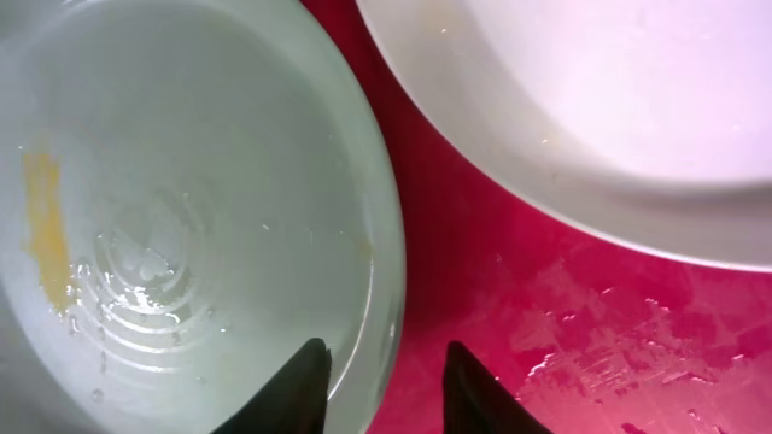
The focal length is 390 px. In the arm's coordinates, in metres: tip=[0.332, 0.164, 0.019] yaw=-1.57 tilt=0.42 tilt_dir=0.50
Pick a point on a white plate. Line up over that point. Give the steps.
White plate: pixel (598, 97)
Going straight down, the gripper lands at: (397, 329)
Offset right in the image ~ 0.052 m
Offset up in the image ~ 0.066 m
Image right, in the arm's axes = (cos(yaw), sin(yaw)) = (cos(-1.57), sin(-1.57)) = (0.001, -1.000)
Image up, in the arm's axes = (-sin(yaw), cos(yaw)) = (1.000, 0.001)
Move = offset right * image right + offset up * image up = 0.052 * (0.001, -1.000) + 0.066 * (1.000, 0.001) = (0.066, -0.052) m
Goal = tip + move = (0.332, 0.164) + (0.066, -0.052) = (0.398, 0.112) m
Distance to move = sqrt(0.066**2 + (-0.052)**2) = 0.084 m
Lined up to begin with (within 0.02 m)? 0.084 >= 0.02, so no
